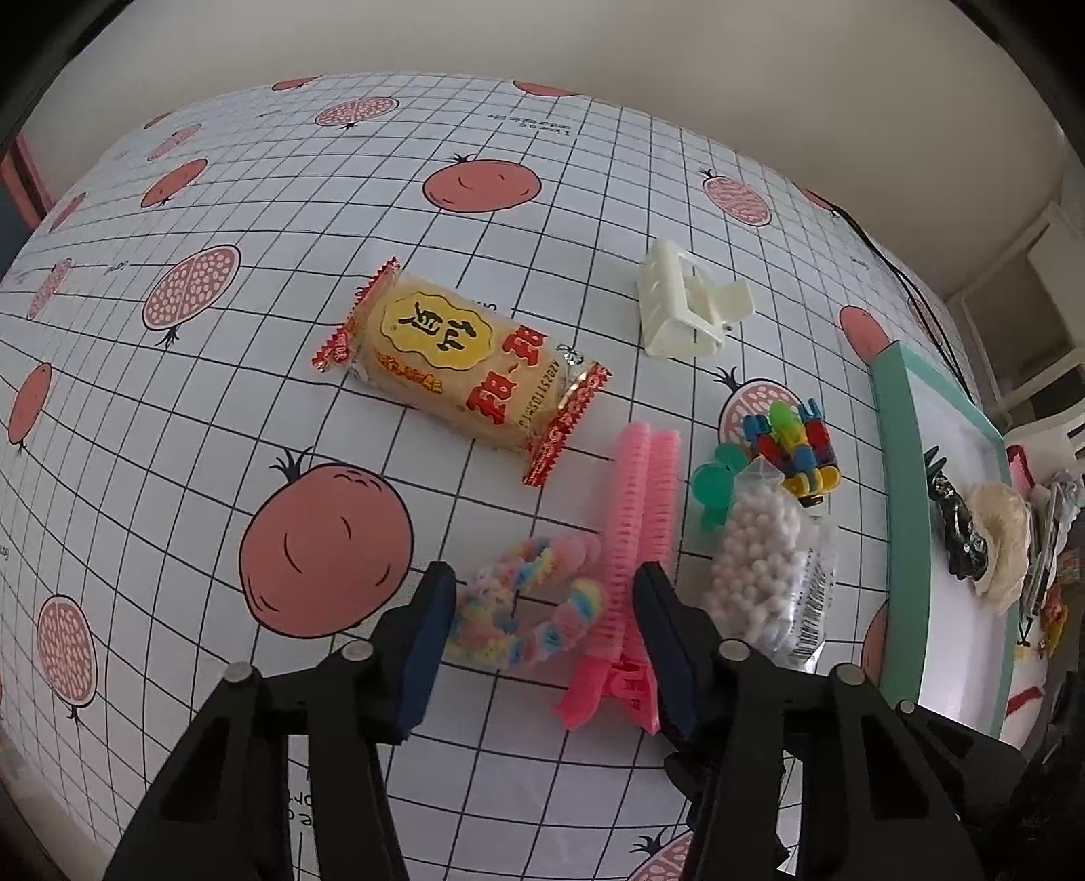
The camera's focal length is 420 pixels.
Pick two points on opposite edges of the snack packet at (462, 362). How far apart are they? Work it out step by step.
Real size ≈ 4.3 cm
Edge pixels: (434, 415), (491, 312)
Size in pixels = sqrt((491 - 434)^2 + (415 - 312)^2) = 118 px
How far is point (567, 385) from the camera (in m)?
0.15
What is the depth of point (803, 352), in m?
0.21
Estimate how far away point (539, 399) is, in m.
0.14
